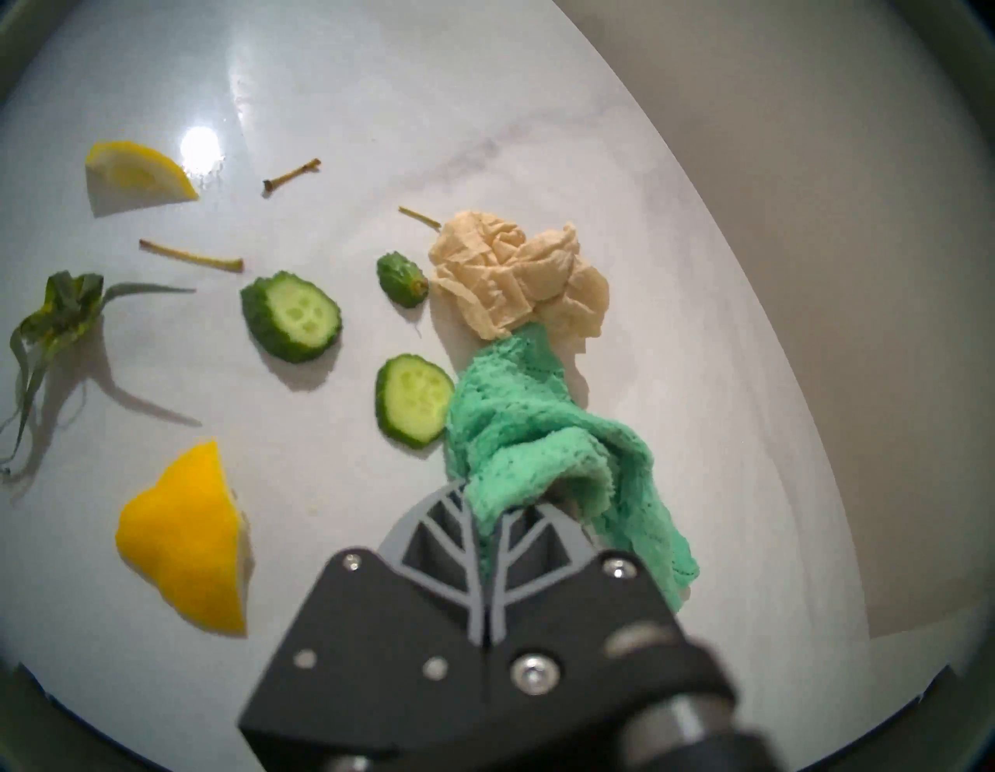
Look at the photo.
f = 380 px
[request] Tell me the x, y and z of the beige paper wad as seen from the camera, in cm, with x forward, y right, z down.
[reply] (13.9, 0.9, -3.7)
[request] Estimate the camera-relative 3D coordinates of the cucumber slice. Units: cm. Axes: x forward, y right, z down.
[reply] (12.1, -2.5, 0.6)
